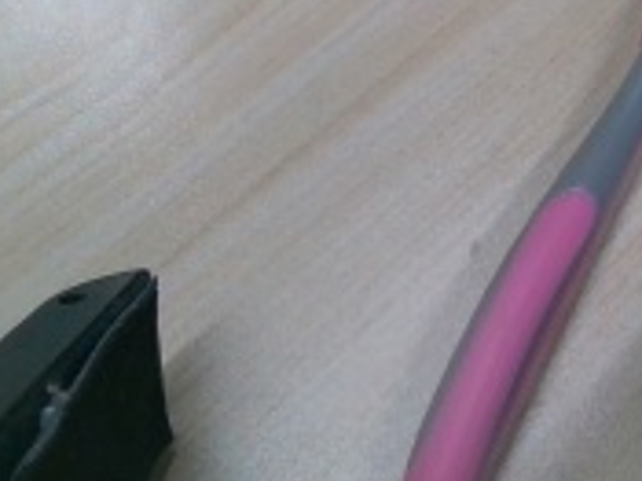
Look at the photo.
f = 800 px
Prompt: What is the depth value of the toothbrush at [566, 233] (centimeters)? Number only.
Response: 10.6

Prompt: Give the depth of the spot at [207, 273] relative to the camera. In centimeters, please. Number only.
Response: 11.8

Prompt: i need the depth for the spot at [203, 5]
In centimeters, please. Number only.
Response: 14.6

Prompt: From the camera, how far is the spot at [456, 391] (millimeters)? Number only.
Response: 96

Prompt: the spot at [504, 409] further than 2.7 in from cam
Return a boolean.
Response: True

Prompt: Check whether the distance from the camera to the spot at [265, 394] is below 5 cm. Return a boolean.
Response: False

